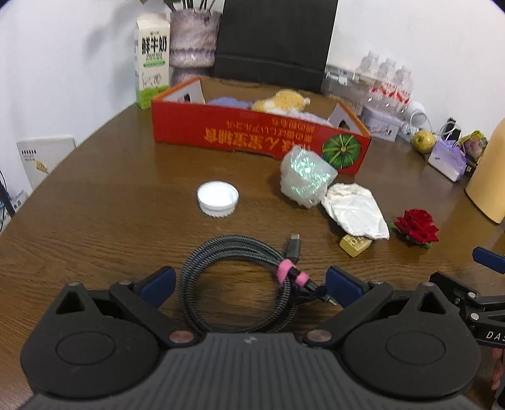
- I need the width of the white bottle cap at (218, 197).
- My estimate is 1.5 inches.
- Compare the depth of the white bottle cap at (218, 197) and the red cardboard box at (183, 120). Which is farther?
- The red cardboard box is deeper.
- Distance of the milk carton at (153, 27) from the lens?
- That's 13.9 inches.
